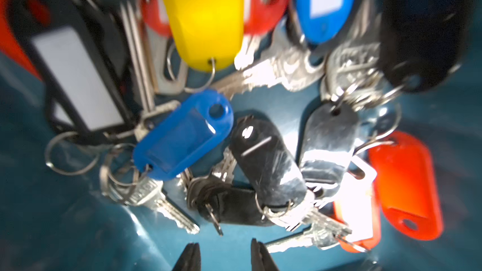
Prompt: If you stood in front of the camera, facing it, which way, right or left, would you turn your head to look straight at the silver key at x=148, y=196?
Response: Right

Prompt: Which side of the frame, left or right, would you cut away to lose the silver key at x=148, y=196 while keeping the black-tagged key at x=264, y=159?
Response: Left

